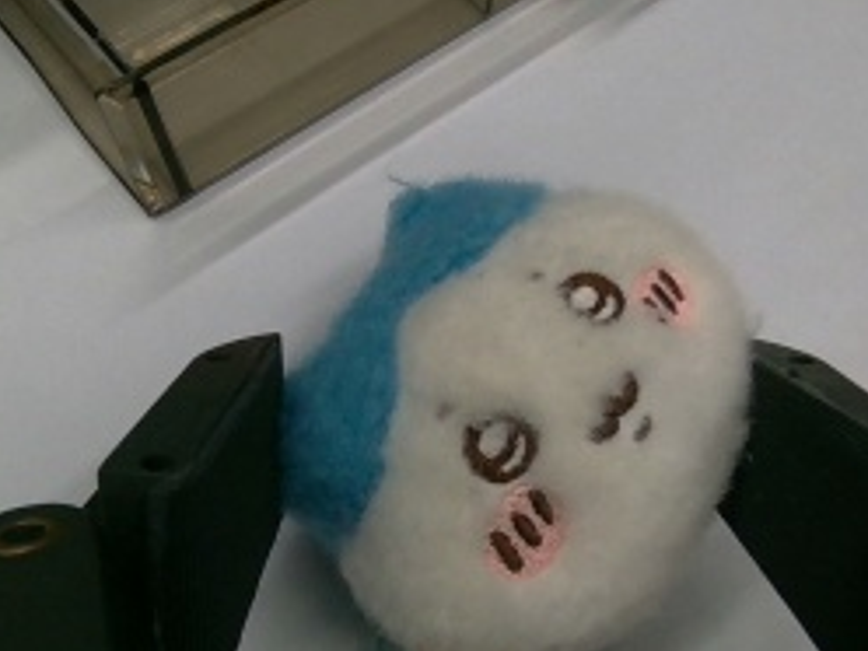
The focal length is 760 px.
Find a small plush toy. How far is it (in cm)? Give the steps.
Position in the image: (519, 390)
Opposite edges: (390, 638), (647, 204)
Size in the image = √((647 - 390)² + (638 - 204)²) = 504 px
Actual size ≈ 5.6 cm
Distance = focal length × actual size / size in the image = 760 × 5.6 / 504 = 8.4 cm
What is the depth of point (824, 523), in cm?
8.0
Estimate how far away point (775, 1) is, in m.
0.166
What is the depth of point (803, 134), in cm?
15.1
